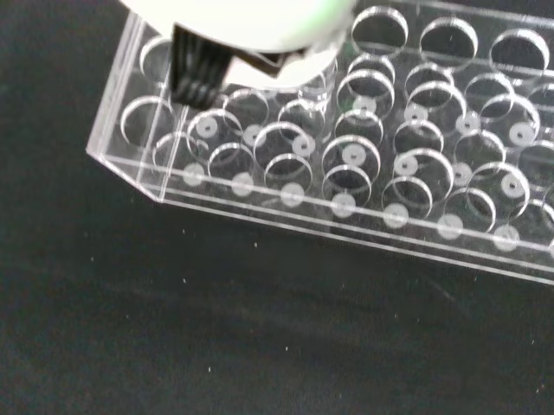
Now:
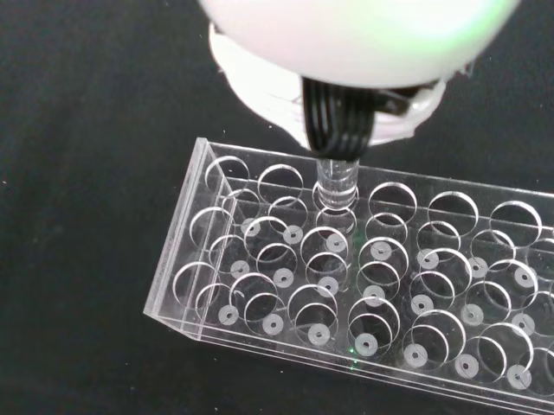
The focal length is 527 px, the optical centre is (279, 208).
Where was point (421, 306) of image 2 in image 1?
[404, 167]
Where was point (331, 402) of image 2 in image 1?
[304, 264]
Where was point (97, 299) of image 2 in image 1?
[48, 157]
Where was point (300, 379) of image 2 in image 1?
[272, 242]
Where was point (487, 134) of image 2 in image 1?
out of view
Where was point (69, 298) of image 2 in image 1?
[17, 156]
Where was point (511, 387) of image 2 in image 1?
[496, 249]
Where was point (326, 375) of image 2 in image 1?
[300, 237]
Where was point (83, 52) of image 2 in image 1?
out of view
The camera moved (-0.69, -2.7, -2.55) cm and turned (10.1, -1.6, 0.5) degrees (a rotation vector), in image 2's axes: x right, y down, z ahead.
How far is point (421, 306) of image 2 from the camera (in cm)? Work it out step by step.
In image 1: (404, 167)
Lens distortion: small
Without the rotation = (404, 167) rotated by (-10.1, 1.6, -0.5) degrees = (420, 259)
Disparity in y = 259 - 306 = -47 px
Pixels from centre = 259 - 208 = 51 px
Depth = (focal length × move down - pixels from centre × move ahead) / disparity = (527 × (-2.7) - 51 × (-2.55)) / (-47) = (-1422.9 - (-130.05)) / (-47) = -1292.85 / (-47) = 27.5 cm
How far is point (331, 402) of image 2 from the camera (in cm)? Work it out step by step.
In image 1: (304, 264)
Lens distortion: small
Without the rotation = (304, 264) rotated by (-10.1, 1.6, -0.5) degrees = (321, 361)
Disparity in y = 361 - 402 = -41 px
Pixels from centre = 361 - 208 = 153 px
Depth = (focal length × move down - pixels from centre × move ahead) / disparity = (527 × (-2.7) - 153 × (-2.55)) / (-41) = (-1422.9 - (-390.15)) / (-41) = -1032.75 / (-41) = 25.2 cm
